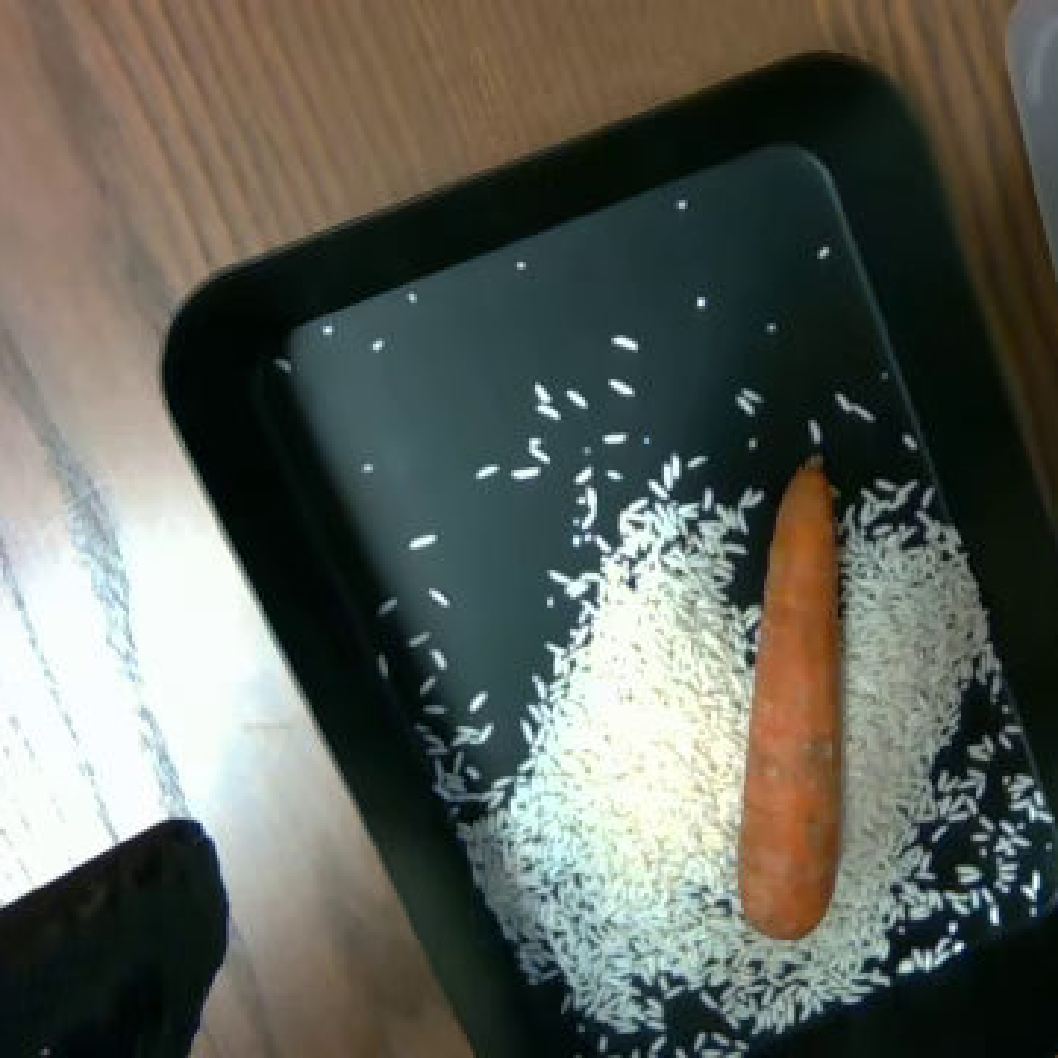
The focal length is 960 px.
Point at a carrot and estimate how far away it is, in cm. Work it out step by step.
Position in the image: (794, 762)
Endpoints: (781, 939), (822, 470)
Size in the image = sqrt((822 - 781)**2 + (939 - 470)**2) = 471 px
True size ~ 12.9 cm
Depth = focal length * true size / size in the image = 960 * 12.9 / 471 = 26.3 cm
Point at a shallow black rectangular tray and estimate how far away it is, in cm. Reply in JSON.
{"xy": [768, 283], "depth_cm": 26.5}
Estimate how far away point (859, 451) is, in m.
0.27
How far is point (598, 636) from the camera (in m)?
0.27
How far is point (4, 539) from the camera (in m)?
0.25
